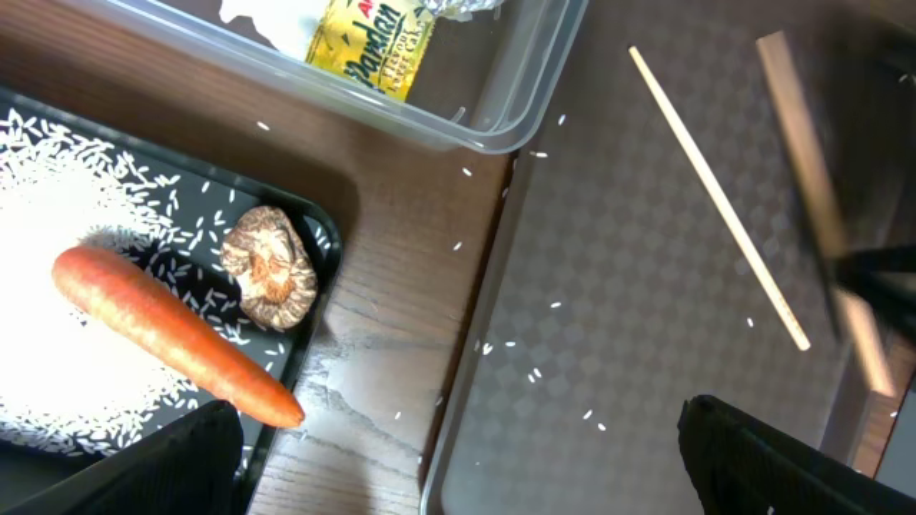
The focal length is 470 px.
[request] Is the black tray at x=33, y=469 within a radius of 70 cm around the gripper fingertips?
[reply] Yes.
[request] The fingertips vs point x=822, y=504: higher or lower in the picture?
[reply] Higher.
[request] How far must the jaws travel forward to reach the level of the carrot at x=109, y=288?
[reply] 0.109 m.
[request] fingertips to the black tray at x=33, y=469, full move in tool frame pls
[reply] 0.219 m to the left, 0.130 m down, 0.094 m forward.
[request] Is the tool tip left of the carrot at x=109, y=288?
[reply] No.
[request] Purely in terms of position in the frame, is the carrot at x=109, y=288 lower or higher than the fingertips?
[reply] Higher.
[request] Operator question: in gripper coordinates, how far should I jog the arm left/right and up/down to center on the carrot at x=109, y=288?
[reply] 0.158 m to the left, 0.031 m down.
